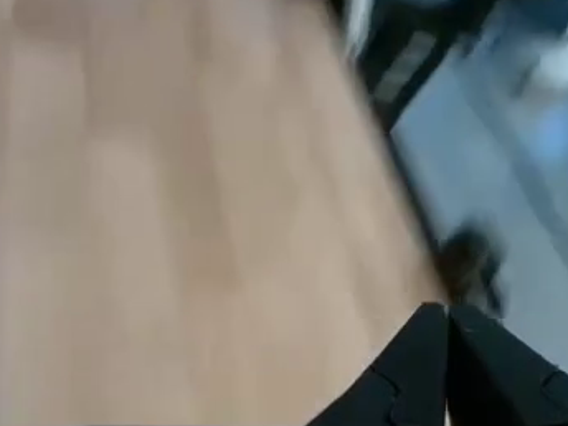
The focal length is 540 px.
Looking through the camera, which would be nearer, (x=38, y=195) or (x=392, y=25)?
(x=38, y=195)

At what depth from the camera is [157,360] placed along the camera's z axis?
1.141 ft

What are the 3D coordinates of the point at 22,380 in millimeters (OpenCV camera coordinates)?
(-137, 90, 313)

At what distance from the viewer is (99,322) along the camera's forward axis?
349 millimetres

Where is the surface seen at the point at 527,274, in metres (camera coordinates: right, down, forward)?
(1.047, 0.267, 2.158)

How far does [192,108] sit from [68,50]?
105 millimetres

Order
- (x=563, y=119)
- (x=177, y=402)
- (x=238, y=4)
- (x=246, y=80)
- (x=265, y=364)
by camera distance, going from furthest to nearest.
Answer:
1. (x=563, y=119)
2. (x=238, y=4)
3. (x=246, y=80)
4. (x=265, y=364)
5. (x=177, y=402)

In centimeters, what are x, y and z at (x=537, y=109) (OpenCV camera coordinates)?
(161.5, -66.7, 320.4)

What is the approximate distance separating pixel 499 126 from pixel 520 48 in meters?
0.812

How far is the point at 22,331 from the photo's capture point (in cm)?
32.9

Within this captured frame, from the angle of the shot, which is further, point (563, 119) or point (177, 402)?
point (563, 119)

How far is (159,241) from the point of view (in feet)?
1.320

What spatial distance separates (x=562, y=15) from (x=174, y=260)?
3535 millimetres

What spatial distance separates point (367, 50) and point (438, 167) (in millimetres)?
1695

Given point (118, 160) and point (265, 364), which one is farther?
point (118, 160)

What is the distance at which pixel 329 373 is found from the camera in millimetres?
388

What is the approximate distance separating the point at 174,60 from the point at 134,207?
185mm

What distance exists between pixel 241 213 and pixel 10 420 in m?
0.212

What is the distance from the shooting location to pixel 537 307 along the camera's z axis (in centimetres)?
204.4

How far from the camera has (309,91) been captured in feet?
1.979

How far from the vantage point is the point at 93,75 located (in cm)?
47.9

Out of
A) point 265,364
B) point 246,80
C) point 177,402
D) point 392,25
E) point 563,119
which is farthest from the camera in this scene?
point 563,119

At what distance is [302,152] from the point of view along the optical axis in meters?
0.533
